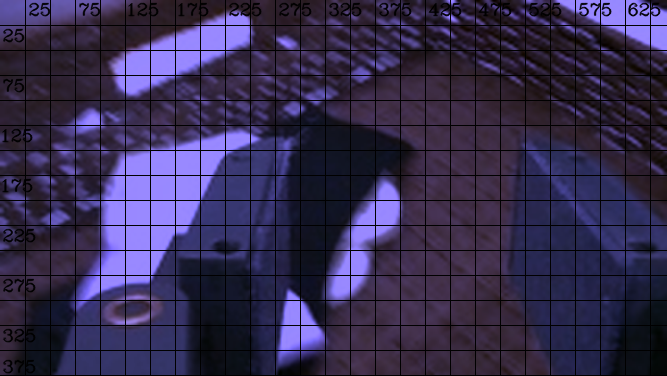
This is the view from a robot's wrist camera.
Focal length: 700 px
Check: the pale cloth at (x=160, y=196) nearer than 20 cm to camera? Nope
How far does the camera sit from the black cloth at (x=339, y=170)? ~35.0 cm
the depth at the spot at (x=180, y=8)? ~33.6 cm
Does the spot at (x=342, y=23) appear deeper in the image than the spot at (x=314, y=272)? Yep
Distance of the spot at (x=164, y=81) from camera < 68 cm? Yep
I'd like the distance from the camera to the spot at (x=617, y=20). ~35.8 cm
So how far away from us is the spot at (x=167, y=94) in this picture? ~35.5 cm
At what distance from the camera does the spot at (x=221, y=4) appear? ~35.0 cm
